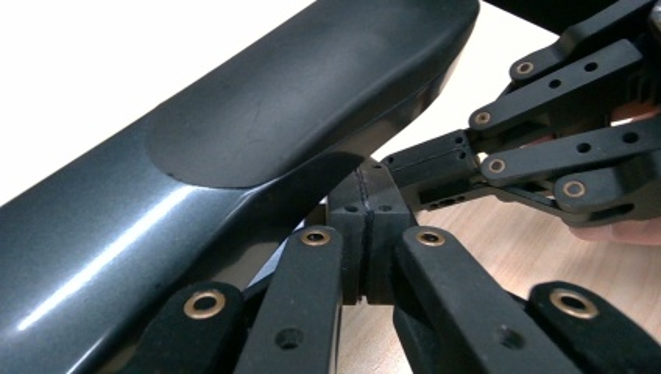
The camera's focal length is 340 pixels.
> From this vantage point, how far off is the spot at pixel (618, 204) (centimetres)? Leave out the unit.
9.1
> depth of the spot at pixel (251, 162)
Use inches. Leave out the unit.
3.0
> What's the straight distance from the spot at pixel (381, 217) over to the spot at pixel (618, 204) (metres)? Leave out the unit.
0.067
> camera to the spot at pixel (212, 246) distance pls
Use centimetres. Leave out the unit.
7.3
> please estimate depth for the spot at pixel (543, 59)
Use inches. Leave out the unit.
4.5
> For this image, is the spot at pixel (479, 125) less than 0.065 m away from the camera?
No
